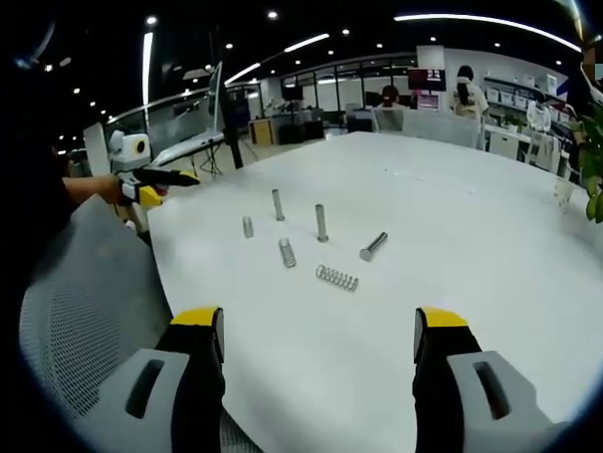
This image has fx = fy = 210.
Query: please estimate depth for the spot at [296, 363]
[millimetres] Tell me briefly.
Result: The distance between the lens and the spot at [296, 363] is 167 mm.
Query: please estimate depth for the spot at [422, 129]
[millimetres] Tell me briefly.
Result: The distance between the lens and the spot at [422, 129] is 973 mm.
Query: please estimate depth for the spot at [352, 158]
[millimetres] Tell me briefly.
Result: The distance between the lens and the spot at [352, 158] is 696 mm.
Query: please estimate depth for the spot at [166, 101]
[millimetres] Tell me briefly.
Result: The distance between the lens and the spot at [166, 101] is 4095 mm.
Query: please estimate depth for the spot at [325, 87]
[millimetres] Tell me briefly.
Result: The distance between the lens and the spot at [325, 87] is 4910 mm.
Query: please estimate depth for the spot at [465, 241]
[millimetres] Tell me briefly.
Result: The distance between the lens and the spot at [465, 241] is 258 mm.
